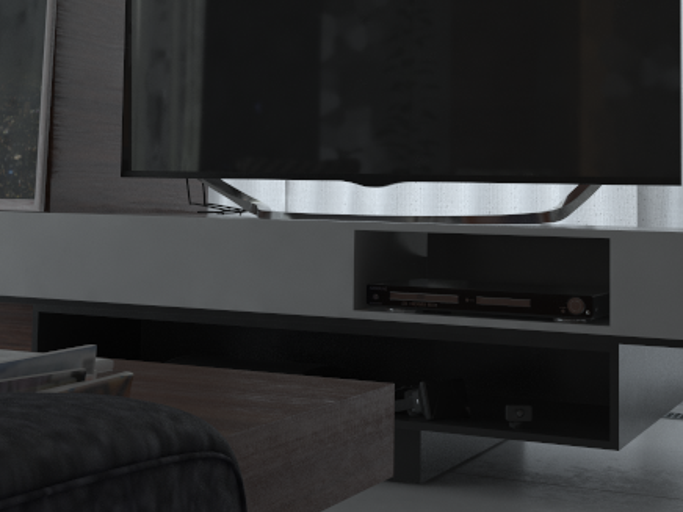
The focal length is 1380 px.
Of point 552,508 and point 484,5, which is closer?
point 552,508

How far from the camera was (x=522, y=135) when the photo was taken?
111 inches

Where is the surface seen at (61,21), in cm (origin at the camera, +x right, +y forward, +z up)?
(-63, 307, 53)

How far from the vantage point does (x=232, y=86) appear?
3060mm

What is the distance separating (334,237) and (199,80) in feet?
1.87

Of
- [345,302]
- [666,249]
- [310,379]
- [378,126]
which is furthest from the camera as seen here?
[378,126]

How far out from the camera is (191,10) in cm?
309

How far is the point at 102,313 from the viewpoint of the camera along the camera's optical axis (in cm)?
296

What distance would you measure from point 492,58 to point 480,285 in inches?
18.1

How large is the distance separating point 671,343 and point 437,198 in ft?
5.93

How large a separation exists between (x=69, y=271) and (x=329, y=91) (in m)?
0.69

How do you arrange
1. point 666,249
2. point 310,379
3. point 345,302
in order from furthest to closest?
point 345,302
point 666,249
point 310,379

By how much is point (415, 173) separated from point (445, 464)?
59cm

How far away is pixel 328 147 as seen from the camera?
2.98 meters

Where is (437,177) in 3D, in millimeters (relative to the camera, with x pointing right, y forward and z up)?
(196, 2891, 162)

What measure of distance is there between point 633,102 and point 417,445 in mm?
784

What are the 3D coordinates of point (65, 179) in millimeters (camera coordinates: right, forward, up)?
(-629, 3119, 172)

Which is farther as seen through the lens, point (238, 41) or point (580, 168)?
point (238, 41)

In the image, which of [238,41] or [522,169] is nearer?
[522,169]

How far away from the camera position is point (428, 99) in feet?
9.51

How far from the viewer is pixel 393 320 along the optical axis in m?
2.72

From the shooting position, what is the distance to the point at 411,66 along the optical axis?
2.91 metres

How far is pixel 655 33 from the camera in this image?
2.73 meters
